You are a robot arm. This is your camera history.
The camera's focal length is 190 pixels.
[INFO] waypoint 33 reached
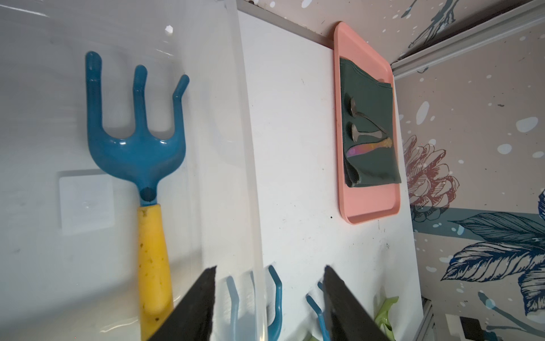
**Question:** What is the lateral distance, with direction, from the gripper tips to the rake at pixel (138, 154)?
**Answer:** I'd say 0.111 meters left.

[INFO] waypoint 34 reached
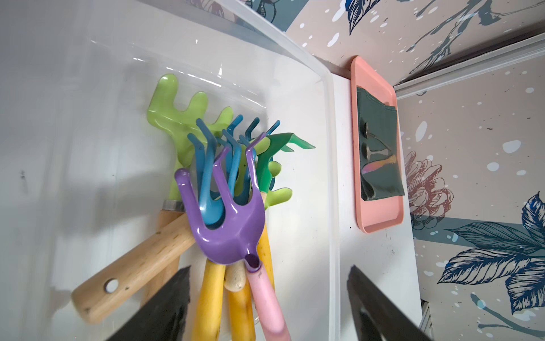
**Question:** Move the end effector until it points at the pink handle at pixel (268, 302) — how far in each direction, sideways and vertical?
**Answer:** It needs 0.000 meters left and 0.096 meters down.

